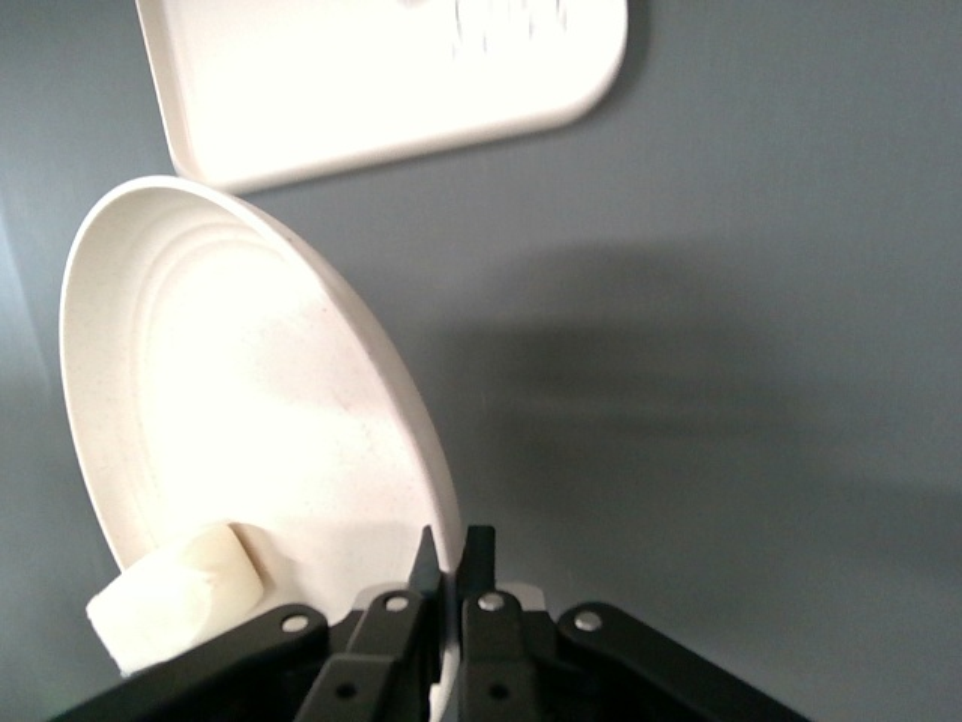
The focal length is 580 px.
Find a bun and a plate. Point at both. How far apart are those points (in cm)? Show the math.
Bun: at (170, 597), depth ≈ 20.3 cm
Plate: at (242, 408), depth ≈ 20.6 cm
Difference in the image plane ≈ 7.1 cm
Depth difference = 20.6 - 20.3 = 0.3 cm
Straight-line distance = √(difference in the image plane² + depth difference²) = √(7.1² + 0.3²) = 7.1 cm
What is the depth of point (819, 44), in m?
0.21
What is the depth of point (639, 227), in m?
0.26
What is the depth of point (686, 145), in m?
0.24
